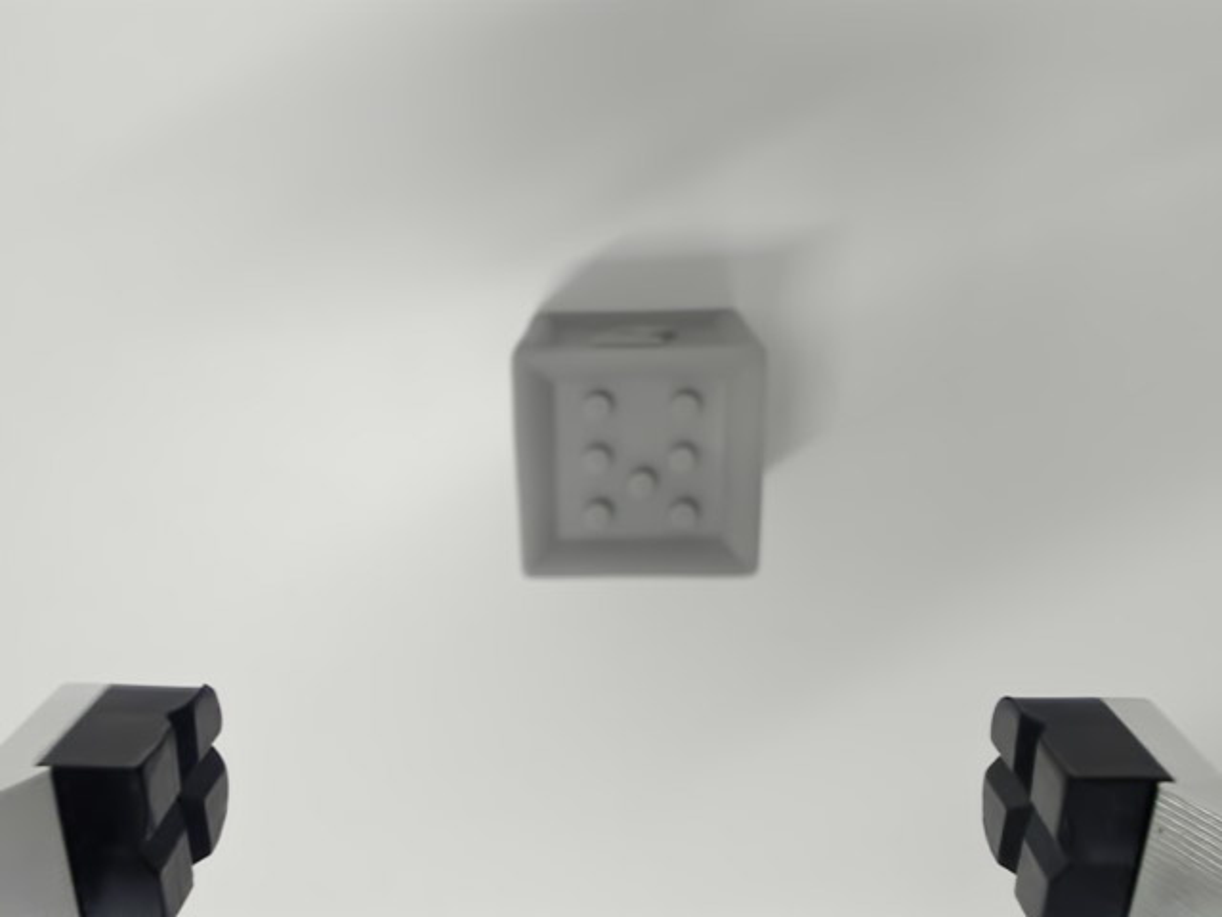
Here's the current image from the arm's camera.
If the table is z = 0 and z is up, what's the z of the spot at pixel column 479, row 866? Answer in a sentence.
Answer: Relative to the table, the height of the spot at pixel column 479, row 866 is 0mm.
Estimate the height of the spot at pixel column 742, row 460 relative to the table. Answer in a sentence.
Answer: Relative to the table, the height of the spot at pixel column 742, row 460 is 51mm.
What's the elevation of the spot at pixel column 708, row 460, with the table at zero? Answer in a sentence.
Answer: Measured up from the table, the spot at pixel column 708, row 460 is at 49mm.
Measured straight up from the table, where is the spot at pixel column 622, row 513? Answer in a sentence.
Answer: Measured up from the table, the spot at pixel column 622, row 513 is at 49mm.
